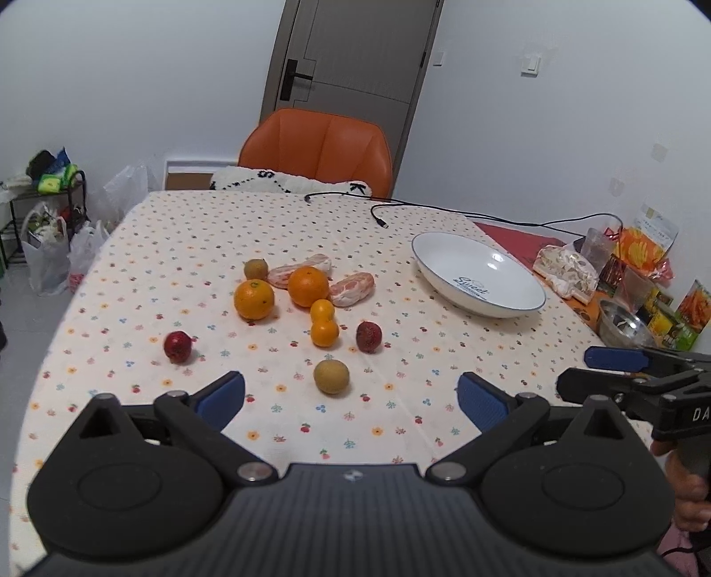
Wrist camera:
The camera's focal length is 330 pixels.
A grasp on the round fruit located at (253, 295) requires a jaw opening of about 4 centimetres.
Taking depth into account, the brown-yellow fruit located at (255, 269) and the round fruit located at (253, 295) are 7 centimetres apart.
Checking the brown-yellow fruit located at (255, 269) against the plate located at (470, 273), the farther from the camera turns out to be the plate.
The round fruit located at (253, 295) appears at a camera distance of 28 centimetres.
